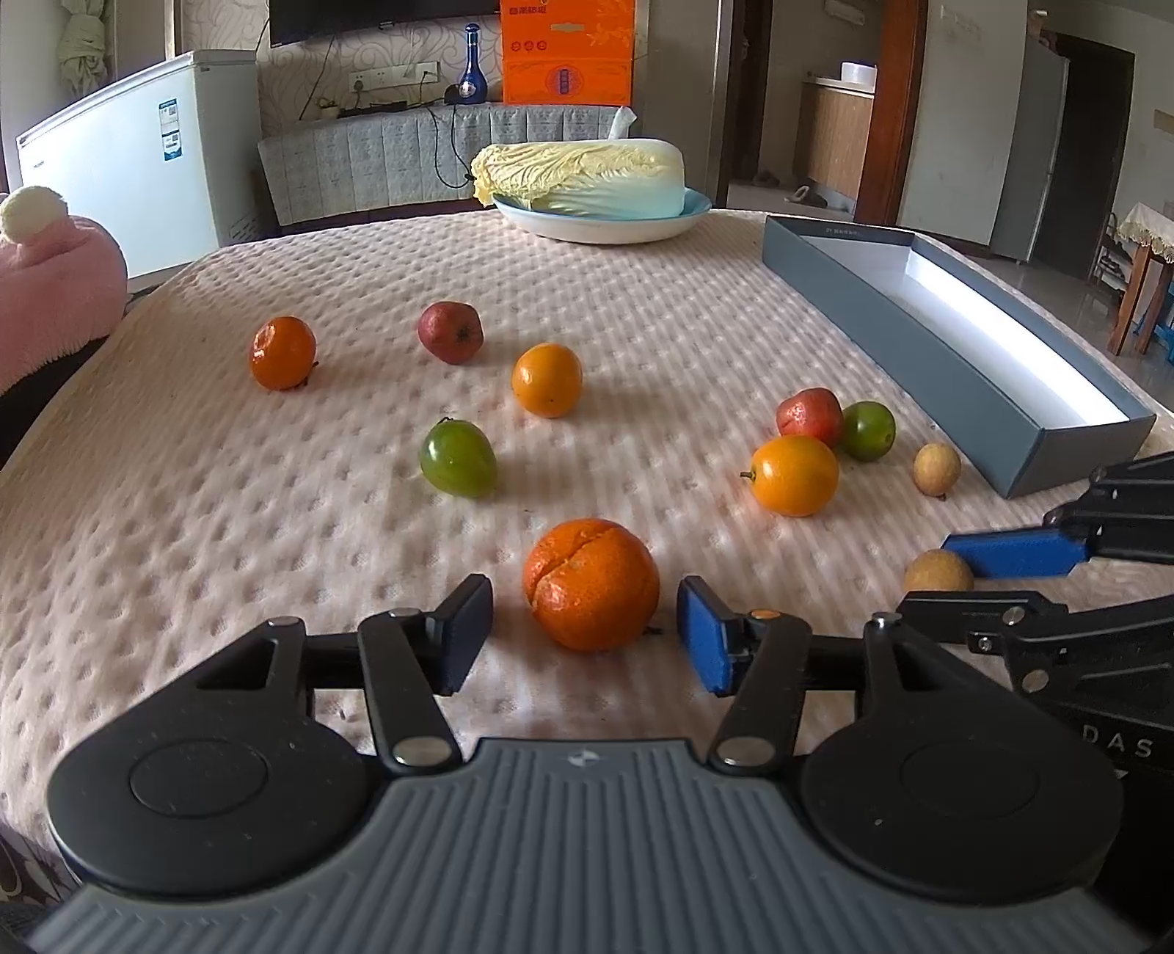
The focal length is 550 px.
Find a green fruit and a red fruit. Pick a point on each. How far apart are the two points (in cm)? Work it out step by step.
Green fruit: pixel (458, 461), depth ~ 19.5 cm
Red fruit: pixel (450, 332), depth ~ 26.8 cm
Gap in the image plane ~ 6.9 cm
Depth gap = 26.8 - 19.5 = 7.3 cm
Straight-line distance = sqrt(gap in the image plane**2 + depth gap**2) = sqrt(6.9**2 + 7.3**2) = 10.0 cm
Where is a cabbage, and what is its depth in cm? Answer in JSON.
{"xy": [596, 177], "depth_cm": 43.2}
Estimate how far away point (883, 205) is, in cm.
221.3
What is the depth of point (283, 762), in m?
0.051
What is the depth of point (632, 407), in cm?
25.5
